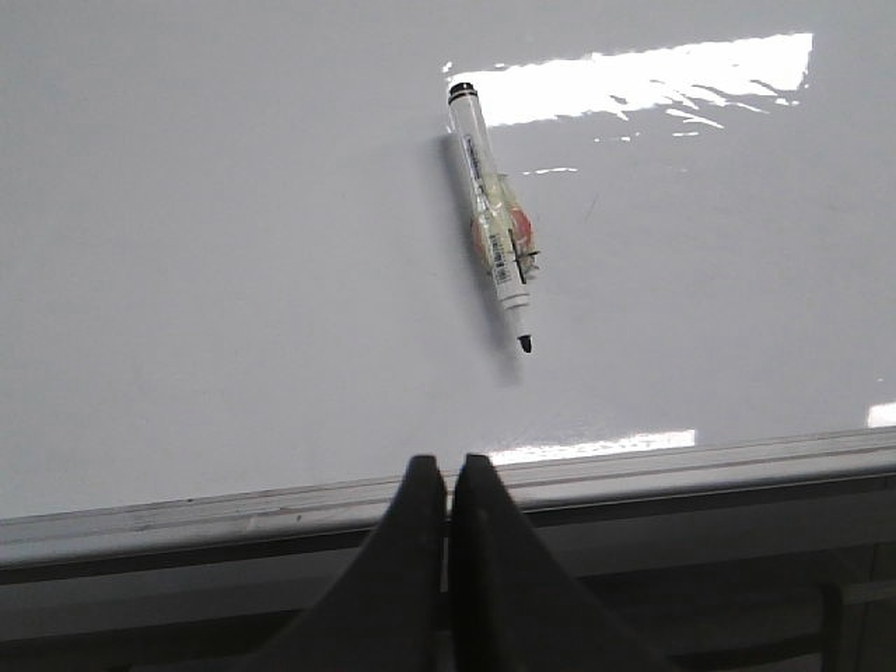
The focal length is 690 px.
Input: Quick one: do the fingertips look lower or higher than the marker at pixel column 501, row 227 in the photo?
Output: lower
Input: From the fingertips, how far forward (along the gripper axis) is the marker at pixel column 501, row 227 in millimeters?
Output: 218mm
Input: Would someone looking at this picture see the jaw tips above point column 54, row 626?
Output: yep
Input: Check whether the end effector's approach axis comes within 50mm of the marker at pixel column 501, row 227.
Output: yep
